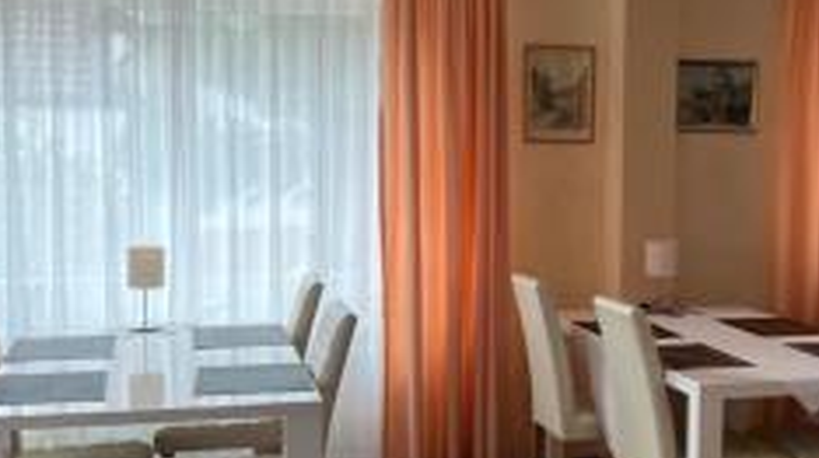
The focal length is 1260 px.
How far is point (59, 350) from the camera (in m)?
4.285
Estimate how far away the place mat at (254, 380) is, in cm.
384.6
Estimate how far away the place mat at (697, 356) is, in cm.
425.0
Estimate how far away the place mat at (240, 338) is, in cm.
457.8
